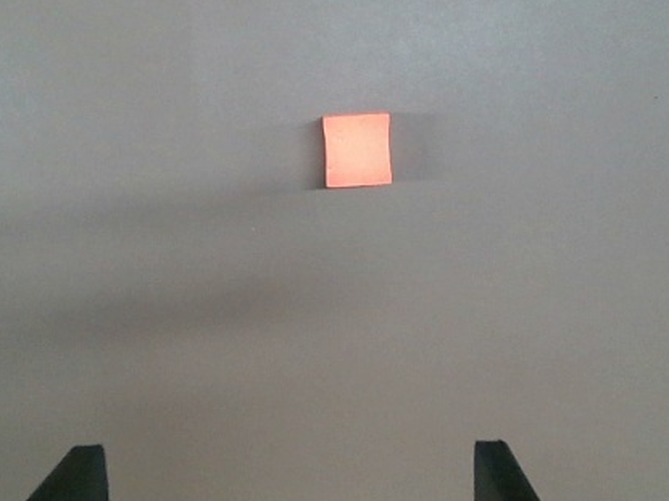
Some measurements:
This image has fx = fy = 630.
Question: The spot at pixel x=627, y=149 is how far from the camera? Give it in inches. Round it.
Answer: 24 inches

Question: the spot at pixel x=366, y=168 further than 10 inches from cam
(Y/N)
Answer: Y

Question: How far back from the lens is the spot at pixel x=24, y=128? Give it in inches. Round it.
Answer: 24 inches

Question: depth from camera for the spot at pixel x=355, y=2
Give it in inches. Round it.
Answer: 22 inches

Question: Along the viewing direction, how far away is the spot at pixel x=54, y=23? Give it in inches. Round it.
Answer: 23 inches

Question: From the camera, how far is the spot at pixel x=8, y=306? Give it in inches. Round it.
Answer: 26 inches

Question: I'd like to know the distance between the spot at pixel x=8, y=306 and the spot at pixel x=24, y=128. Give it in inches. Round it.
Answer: 7 inches

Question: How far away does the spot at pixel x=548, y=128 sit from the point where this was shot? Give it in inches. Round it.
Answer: 24 inches

